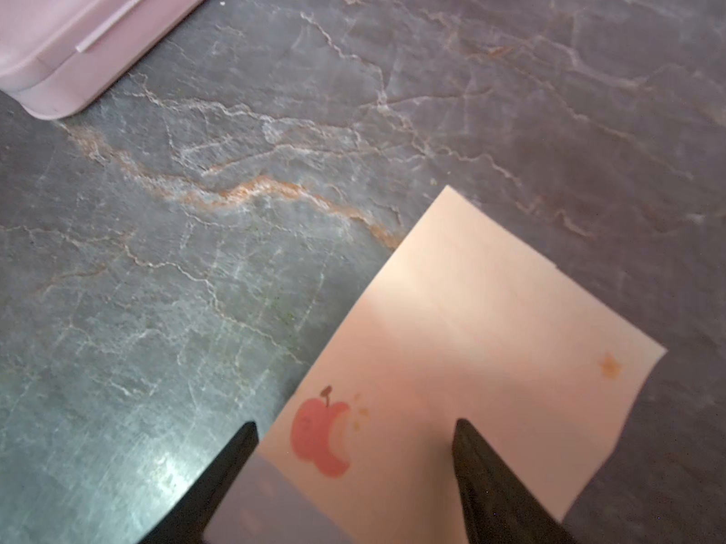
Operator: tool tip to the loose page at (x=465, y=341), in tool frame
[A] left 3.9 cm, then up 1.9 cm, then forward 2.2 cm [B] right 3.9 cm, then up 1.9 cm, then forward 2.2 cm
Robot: [B]
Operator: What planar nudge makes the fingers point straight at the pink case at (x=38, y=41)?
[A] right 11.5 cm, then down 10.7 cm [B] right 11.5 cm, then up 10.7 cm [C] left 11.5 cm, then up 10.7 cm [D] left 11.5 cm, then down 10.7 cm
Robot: [C]
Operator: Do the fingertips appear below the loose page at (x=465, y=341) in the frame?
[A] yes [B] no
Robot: [A]
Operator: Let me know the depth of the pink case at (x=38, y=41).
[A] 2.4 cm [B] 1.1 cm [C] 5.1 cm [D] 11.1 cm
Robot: [D]
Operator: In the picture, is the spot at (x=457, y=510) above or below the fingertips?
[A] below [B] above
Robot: [A]
